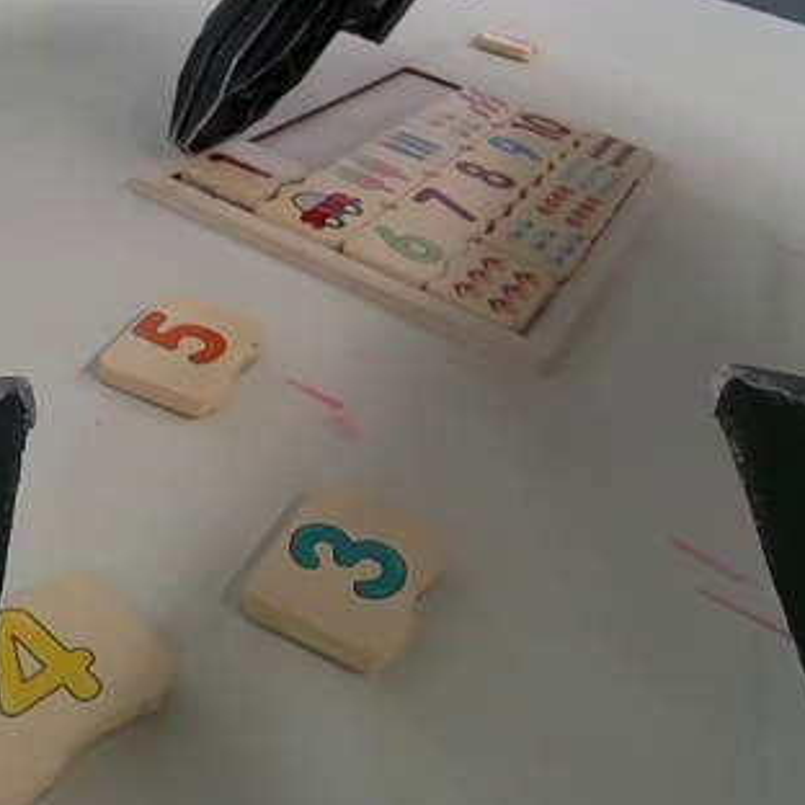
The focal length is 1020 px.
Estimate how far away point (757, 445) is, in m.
0.09
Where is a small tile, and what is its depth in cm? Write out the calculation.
Location: (336, 584)
Edge pixels: (275, 538), (413, 607)
Apparent size = √((413 - 275)² + (607 - 538)²) = 154 px
Actual size ≈ 2.7 cm
Depth = focal length × actual size / apparent size = 1020 × 2.7 / 154 = 17.9 cm
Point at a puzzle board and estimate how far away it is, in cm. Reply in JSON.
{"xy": [478, 212], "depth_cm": 32.0}
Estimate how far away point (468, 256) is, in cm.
29.1
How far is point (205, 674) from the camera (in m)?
0.15
